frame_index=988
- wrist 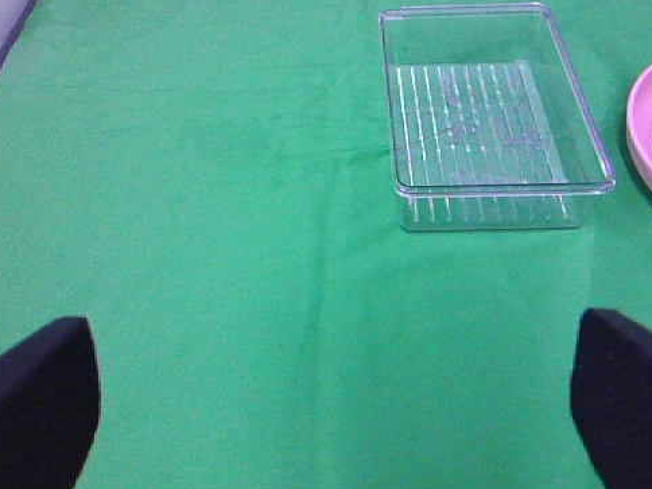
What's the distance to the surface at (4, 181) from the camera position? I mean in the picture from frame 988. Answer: 47.9 centimeters
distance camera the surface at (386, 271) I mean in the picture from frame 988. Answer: 42.5 centimeters
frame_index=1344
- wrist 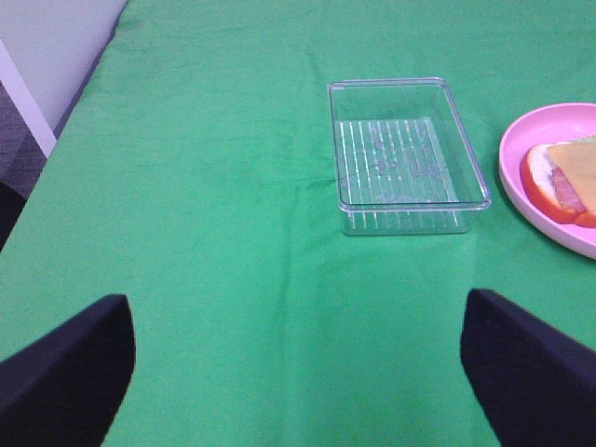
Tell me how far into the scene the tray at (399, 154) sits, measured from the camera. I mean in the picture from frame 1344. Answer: 51.4 centimeters
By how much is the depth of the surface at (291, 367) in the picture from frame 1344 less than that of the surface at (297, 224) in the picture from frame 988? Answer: 8.8 centimeters
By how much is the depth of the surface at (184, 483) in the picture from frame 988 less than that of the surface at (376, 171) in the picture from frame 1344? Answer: 14.1 centimeters
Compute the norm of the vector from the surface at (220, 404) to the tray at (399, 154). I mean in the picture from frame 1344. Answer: 31.7 centimeters
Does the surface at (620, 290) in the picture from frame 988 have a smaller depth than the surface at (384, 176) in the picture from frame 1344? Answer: yes
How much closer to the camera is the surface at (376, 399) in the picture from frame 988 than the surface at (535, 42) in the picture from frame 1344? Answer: 28.0 centimeters
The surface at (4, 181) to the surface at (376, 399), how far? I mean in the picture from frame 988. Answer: 30.6 centimeters
